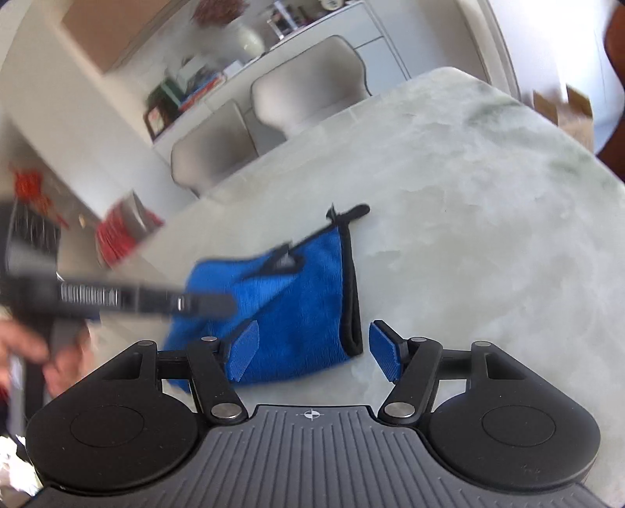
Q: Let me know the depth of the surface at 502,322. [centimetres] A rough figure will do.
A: 15 centimetres
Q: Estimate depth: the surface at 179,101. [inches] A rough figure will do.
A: 52 inches
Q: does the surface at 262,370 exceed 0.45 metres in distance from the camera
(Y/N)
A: N
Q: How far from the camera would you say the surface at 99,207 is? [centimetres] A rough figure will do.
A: 153 centimetres
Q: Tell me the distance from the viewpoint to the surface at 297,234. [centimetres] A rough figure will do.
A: 33 centimetres
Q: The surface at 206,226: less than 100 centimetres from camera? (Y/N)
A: Y
